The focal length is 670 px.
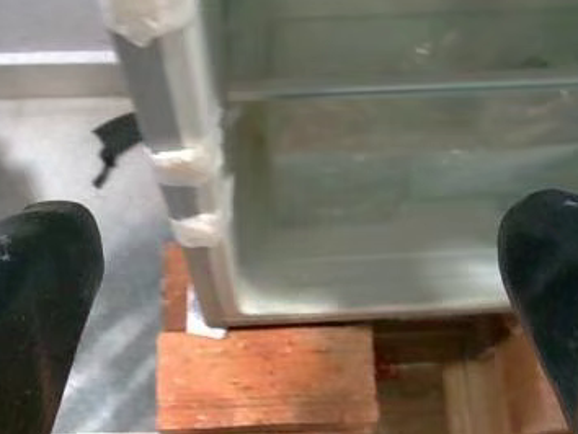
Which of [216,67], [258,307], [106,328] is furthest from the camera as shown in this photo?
[106,328]

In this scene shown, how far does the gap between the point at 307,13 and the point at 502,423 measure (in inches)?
20.31

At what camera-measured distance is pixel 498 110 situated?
0.460 m

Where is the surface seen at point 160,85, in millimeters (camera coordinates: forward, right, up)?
(266, -52, 53)

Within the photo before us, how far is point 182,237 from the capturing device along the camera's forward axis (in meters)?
0.400

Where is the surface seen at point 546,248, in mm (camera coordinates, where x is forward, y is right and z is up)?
(88, 34, -4)

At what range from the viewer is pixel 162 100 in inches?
10.82

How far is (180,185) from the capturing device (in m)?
0.342

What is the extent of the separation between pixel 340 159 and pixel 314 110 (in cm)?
8.1

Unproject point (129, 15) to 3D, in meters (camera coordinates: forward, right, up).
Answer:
(0.226, -0.055, 0.070)

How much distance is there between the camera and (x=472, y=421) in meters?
0.770

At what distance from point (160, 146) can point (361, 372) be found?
37.7cm

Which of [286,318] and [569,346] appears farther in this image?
[286,318]

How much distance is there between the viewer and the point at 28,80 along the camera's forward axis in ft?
3.014

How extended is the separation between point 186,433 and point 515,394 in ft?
1.080

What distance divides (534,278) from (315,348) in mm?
543

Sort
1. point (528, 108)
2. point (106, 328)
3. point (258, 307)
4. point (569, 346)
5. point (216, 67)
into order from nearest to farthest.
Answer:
point (569, 346), point (216, 67), point (528, 108), point (258, 307), point (106, 328)

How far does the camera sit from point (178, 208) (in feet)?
1.196

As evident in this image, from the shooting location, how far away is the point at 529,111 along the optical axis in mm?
465

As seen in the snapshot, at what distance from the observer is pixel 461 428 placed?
766mm

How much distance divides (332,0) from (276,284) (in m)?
0.250

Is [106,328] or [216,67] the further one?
[106,328]
